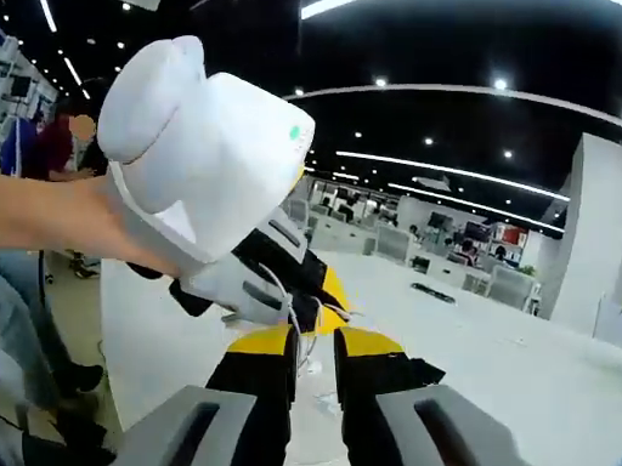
> Does the camera see the spot at pixel <227, 221> from a shorter distance than the white desk at <512, 353>?
Yes.
> State how much farther from the camera the spot at pixel <479, 90> is than the spot at pixel <126, 291>. Report lengths in m.
The range offset of the spot at pixel <479, 90> beyond the spot at pixel <126, 291> is 1.83 meters.
> Checking: how far is the spot at pixel <384, 356> from my camera right now, in m?
The camera sees the spot at pixel <384, 356> at a depth of 0.08 meters.
> Along the viewing direction, how far away is the spot at pixel <312, 166>, in m?
The photo places the spot at pixel <312, 166> at a depth of 5.68 meters.
> Depth comparison between the spot at pixel <396, 72> and the spot at pixel <323, 23>: which is farther?
Checking the spot at pixel <396, 72> against the spot at pixel <323, 23>, the farther from the camera turns out to be the spot at pixel <396, 72>.
> What distance is there between the white desk at <512, 353> and the spot at pixel <479, 90>, in m?
The direct distance between the white desk at <512, 353> and the spot at pixel <479, 90> works out to 2.89 meters.
